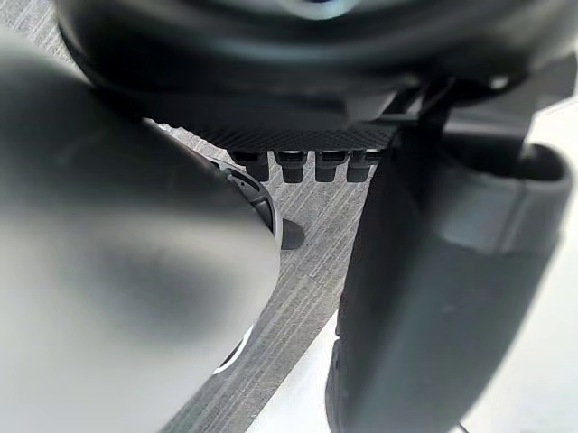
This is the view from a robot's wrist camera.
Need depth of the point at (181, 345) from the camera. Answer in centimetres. Its depth is about 7.5 centimetres.
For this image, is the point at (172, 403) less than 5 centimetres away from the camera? no
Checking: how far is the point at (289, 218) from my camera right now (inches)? Somewhere near 24.2 inches.
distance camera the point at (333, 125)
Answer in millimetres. The depth is 63 millimetres.
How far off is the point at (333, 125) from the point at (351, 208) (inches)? About 22.4 inches apart.
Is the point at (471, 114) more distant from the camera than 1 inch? yes
